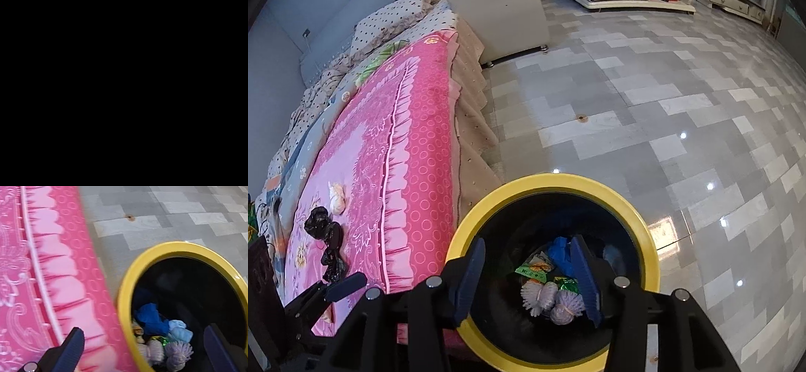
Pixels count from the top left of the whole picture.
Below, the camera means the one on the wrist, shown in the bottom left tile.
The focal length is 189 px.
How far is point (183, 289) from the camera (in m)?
0.433
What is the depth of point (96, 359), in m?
0.164
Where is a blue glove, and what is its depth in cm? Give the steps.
Location: (150, 316)
Endpoints: (141, 306), (162, 335)
Size in pixels = sqrt((162 - 141)^2 + (335 - 306)^2) = 36 px
Physical size ≈ 9.4 cm
Distance from the camera = focal length * physical size / size in pixels = 189 * 9.4 / 36 = 49.4 cm
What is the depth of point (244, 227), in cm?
132.2
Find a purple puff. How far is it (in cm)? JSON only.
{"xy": [178, 352], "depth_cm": 39.2}
